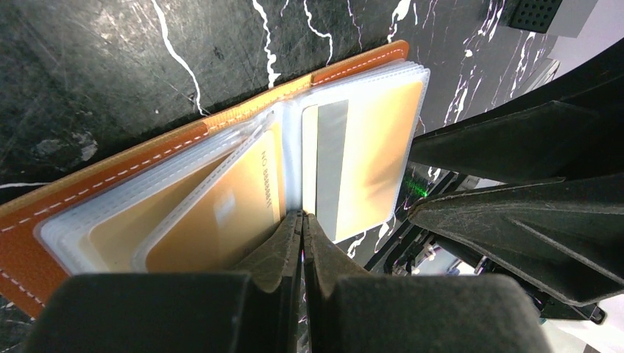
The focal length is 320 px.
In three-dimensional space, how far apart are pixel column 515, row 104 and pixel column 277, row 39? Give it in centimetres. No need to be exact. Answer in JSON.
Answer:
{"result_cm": 11}
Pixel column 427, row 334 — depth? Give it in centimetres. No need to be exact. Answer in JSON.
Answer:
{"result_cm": 3}
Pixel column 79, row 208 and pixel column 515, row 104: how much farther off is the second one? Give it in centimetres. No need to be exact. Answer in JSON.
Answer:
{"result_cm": 7}
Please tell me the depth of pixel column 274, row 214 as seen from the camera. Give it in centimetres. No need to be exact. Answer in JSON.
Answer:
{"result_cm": 12}
